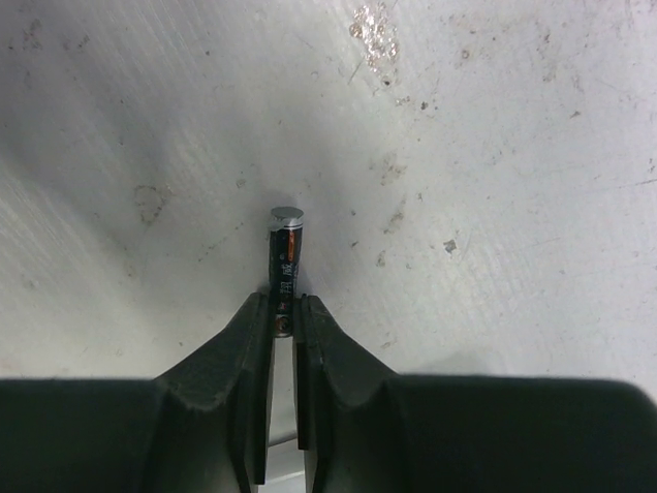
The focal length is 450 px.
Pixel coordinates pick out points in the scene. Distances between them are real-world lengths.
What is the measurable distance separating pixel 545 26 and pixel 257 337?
0.111 metres

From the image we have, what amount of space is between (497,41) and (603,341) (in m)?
0.113

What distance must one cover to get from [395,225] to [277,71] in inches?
2.28

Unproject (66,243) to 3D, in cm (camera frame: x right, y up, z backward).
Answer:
(-8.3, 0.1, -13.4)

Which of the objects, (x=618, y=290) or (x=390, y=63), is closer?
(x=390, y=63)

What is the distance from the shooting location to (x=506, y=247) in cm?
15.0

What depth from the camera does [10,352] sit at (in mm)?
148

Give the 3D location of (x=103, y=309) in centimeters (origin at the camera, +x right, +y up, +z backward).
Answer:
(-7.6, -2.1, -14.5)

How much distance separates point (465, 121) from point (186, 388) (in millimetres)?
105

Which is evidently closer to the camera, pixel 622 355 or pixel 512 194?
pixel 512 194

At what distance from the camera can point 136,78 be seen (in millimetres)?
118

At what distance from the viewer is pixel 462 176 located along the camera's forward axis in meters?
0.139

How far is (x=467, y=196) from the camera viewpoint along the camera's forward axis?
141 millimetres

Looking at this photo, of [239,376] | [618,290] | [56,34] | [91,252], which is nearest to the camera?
[239,376]

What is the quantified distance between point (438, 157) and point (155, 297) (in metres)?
0.100

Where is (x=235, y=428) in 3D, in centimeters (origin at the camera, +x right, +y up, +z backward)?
(-1.3, -2.5, -6.2)

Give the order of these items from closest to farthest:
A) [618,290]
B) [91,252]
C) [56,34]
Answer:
1. [56,34]
2. [91,252]
3. [618,290]

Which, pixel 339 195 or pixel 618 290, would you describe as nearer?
pixel 339 195

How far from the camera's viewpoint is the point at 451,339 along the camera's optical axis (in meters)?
0.162

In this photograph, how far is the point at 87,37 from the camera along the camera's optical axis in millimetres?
113

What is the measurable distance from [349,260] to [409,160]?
0.036 meters

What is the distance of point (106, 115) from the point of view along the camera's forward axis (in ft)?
0.397

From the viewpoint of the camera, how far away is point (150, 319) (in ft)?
0.486
